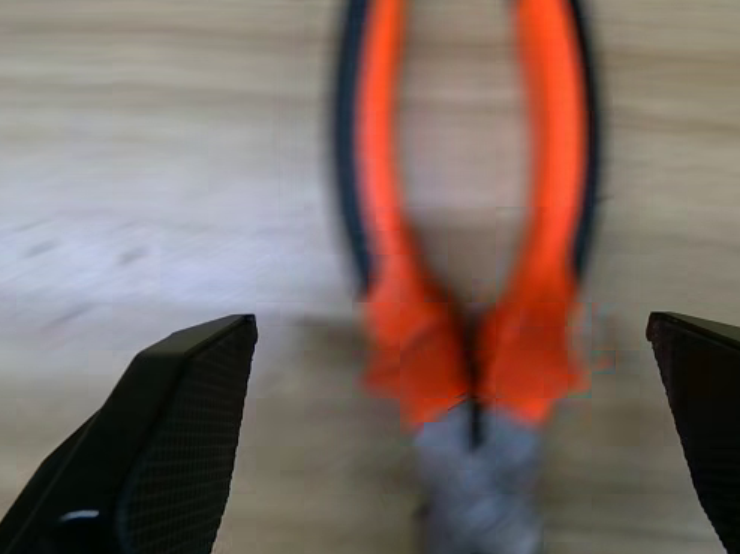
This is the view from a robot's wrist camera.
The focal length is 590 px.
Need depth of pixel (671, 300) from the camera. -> 0.125 metres
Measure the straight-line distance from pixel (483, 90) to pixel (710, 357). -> 0.075 metres
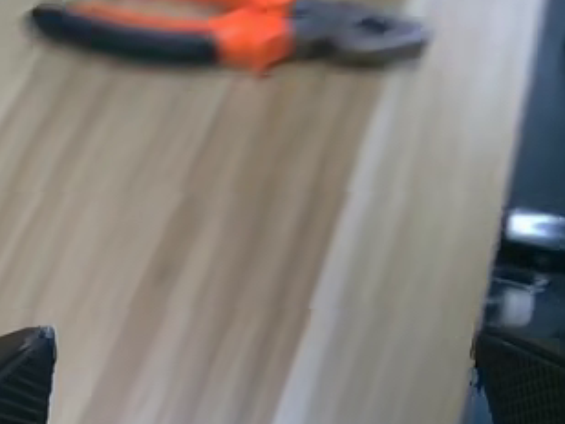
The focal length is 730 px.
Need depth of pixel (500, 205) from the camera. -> 0.266 metres
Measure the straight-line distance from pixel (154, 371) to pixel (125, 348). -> 0.013 metres
